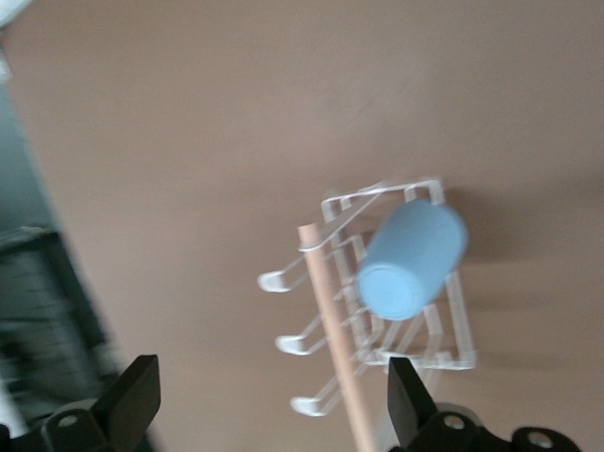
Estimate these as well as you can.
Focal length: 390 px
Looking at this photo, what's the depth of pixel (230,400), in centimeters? 70.9
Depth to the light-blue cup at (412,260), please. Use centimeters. 28.8
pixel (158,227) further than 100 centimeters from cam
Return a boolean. false
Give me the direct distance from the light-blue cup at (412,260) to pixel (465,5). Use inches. 9.4
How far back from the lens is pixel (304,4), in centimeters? 41.7
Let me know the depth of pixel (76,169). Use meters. 0.703
